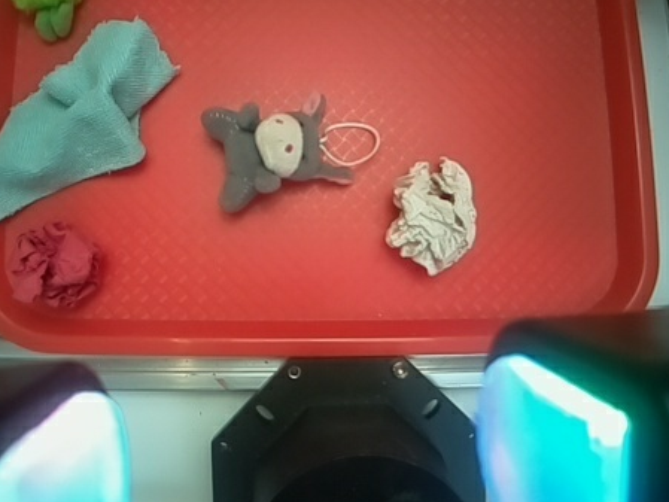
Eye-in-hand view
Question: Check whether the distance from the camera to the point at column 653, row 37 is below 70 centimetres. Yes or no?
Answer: yes

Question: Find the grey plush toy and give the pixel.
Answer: column 270, row 149

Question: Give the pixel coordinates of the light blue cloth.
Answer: column 72, row 122

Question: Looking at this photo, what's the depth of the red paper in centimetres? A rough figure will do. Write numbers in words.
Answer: twenty-five centimetres

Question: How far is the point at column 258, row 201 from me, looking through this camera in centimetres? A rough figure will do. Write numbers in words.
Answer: twenty-nine centimetres

